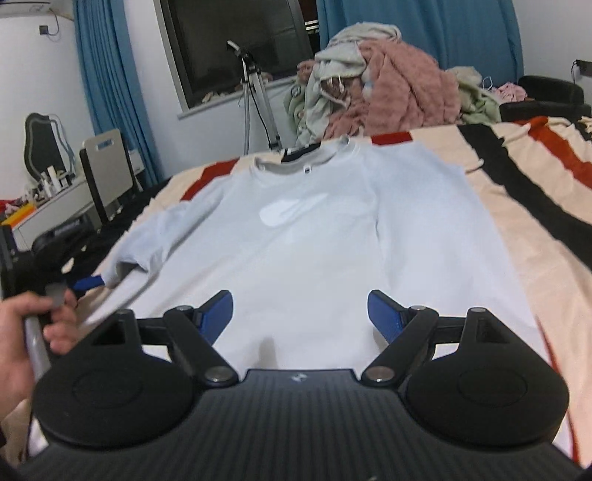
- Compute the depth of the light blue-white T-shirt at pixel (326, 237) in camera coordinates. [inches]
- around 12.3 inches
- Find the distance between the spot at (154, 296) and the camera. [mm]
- around 289 millimeters
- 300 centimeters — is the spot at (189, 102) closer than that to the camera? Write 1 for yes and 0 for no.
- 1
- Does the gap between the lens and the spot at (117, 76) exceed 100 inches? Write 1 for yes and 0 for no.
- 0
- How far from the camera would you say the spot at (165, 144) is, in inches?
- around 69.9 inches
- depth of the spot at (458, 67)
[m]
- around 1.308 meters
